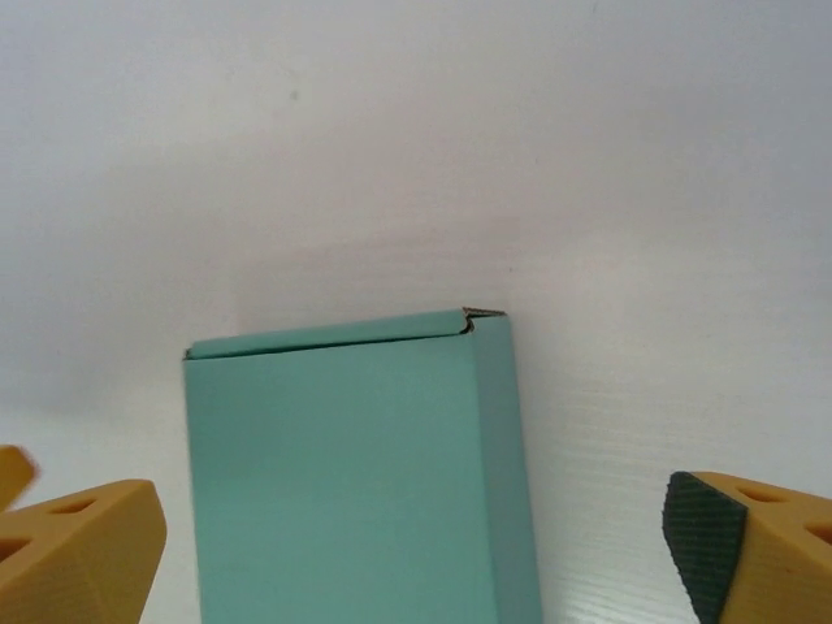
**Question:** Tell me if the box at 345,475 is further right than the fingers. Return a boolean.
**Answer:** false

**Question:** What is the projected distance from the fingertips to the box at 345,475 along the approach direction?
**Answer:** approx. 3.9 cm

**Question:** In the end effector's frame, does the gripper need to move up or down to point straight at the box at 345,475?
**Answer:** down

